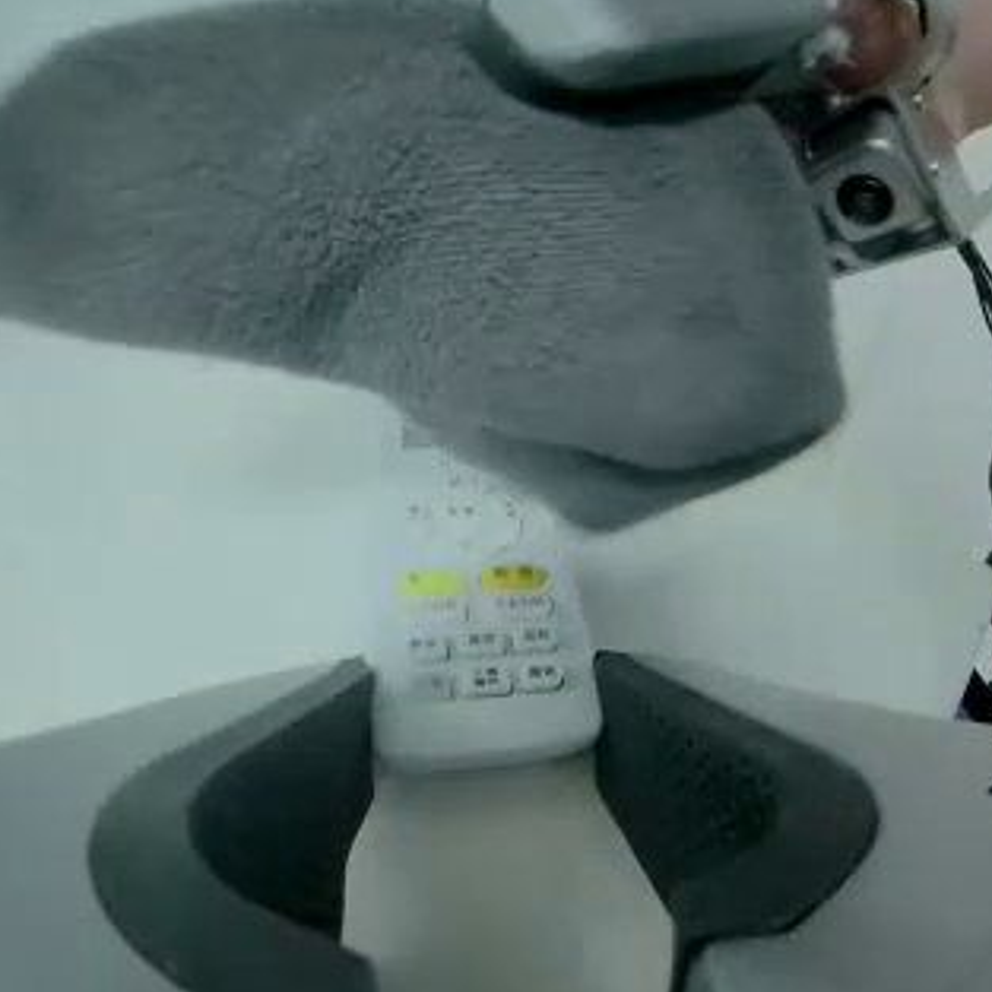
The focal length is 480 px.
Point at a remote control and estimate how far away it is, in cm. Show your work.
Position in the image: (480, 622)
Edge pixels: (381, 608), (581, 608)
Size in pixels = 581 - 381 = 200 px
True size ~ 3.3 cm
Depth = focal length * true size / size in pixels = 480 * 3.3 / 200 = 7.9 cm
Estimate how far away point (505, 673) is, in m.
0.070
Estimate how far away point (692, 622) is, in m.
0.132
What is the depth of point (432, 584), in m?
0.078
